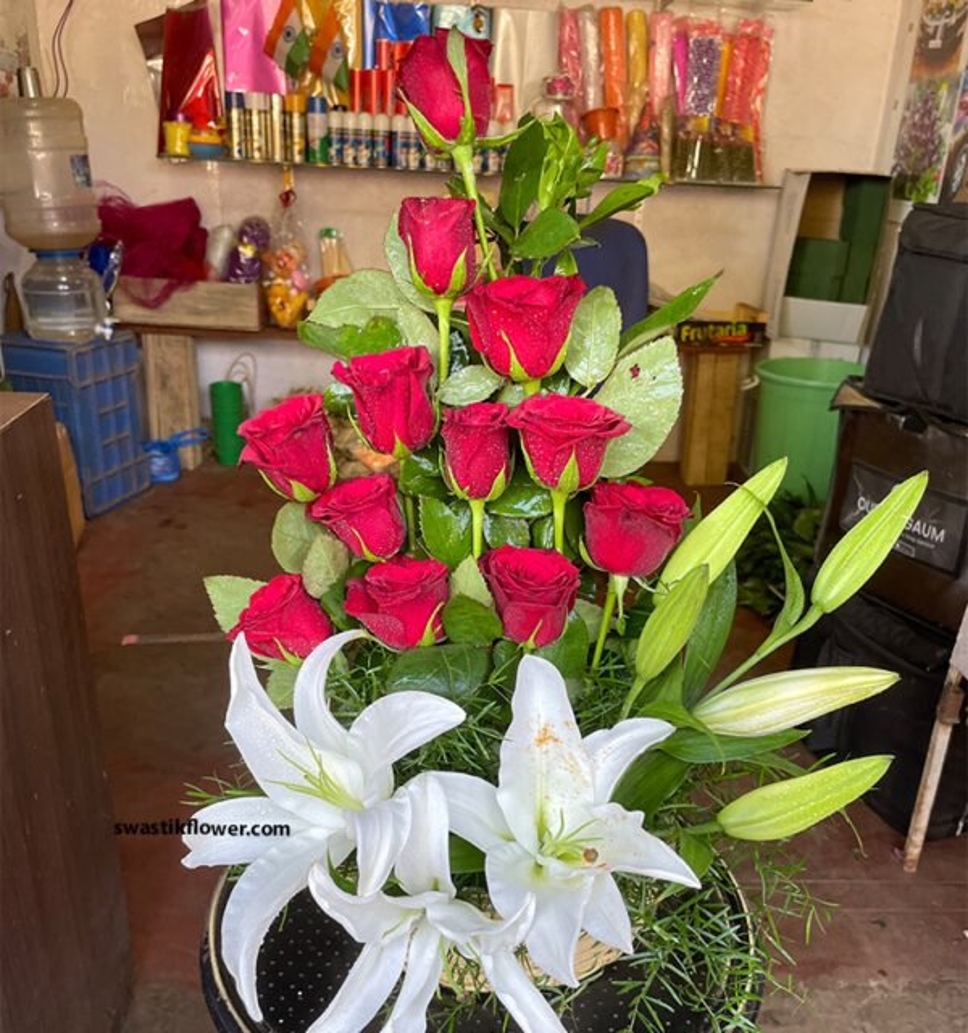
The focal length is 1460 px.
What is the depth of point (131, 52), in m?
3.564
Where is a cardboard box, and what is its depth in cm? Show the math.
Pixel: (191, 305)
Edges: (115, 301), (262, 309)
Span in the image = sqrt((262 - 115)^2 + (309 - 301)^2) = 147 px
Actual span: about 35.2 cm
Depth = focal length * actual span / span in the image = 1460 * 35.2 / 147 = 349.6 cm
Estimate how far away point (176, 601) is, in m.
2.998
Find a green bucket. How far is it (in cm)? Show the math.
Pixel: (799, 418)
Edges: (797, 494), (802, 359)
Span in the image = sqrt((802 - 797)^2 + (494 - 359)^2) = 135 px
Actual span: about 30.9 cm
Depth = focal length * actual span / span in the image = 1460 * 30.9 / 135 = 334.2 cm
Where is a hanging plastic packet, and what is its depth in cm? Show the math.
Pixel: (286, 262)
Edges: (286, 326), (287, 170)
Span in the image = sqrt((287 - 286)^2 + (326 - 170)^2) = 156 px
Actual span: about 38.5 cm
Depth = focal length * actual span / span in the image = 1460 * 38.5 / 156 = 360.3 cm
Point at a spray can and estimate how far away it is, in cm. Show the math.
Pixel: (317, 131)
Edges: (317, 97), (318, 163)
Span in the image = sqrt((318 - 317)^2 + (163 - 97)^2) = 66 px
Actual span: about 15.7 cm
Depth = focal length * actual span / span in the image = 1460 * 15.7 / 66 = 347.3 cm
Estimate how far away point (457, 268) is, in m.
1.621
